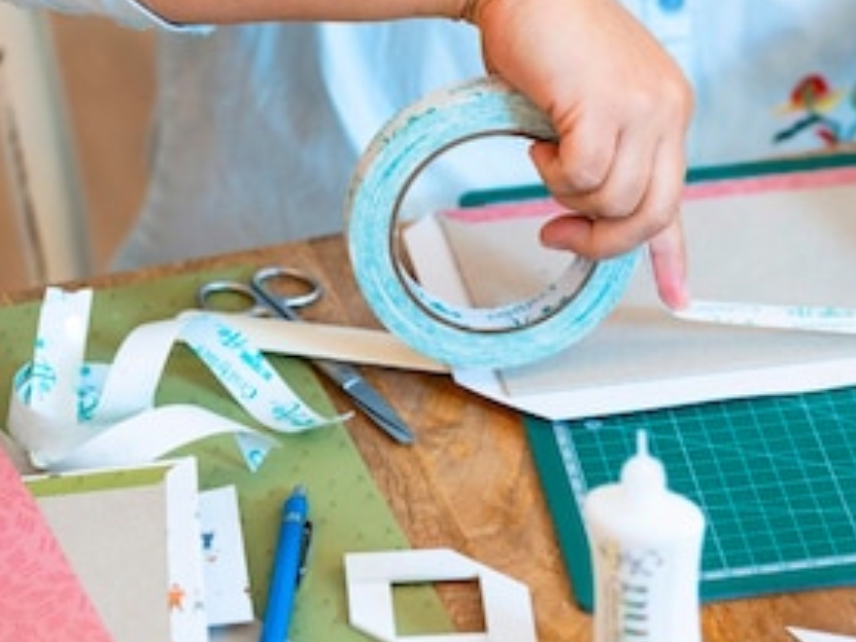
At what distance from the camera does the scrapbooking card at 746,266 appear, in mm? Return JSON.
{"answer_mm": 1460}
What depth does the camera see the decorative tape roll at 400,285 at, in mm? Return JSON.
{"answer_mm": 1360}
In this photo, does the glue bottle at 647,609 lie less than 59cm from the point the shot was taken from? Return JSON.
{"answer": false}
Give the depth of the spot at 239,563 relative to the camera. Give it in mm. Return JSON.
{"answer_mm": 1278}
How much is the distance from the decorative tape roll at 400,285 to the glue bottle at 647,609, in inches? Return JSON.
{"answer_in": 9.0}
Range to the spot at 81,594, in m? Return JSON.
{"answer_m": 1.242}
